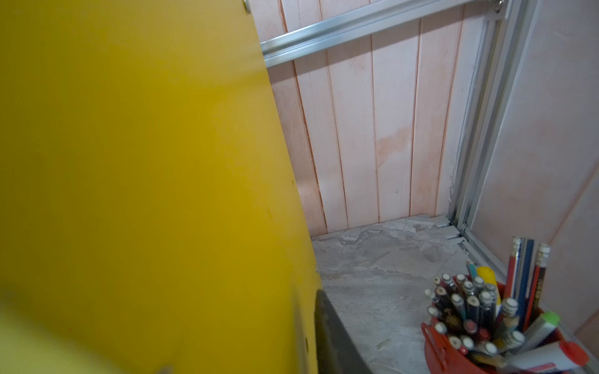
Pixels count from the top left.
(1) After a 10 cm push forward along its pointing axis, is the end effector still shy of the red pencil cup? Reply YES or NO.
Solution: NO
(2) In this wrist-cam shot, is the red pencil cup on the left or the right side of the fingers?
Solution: right
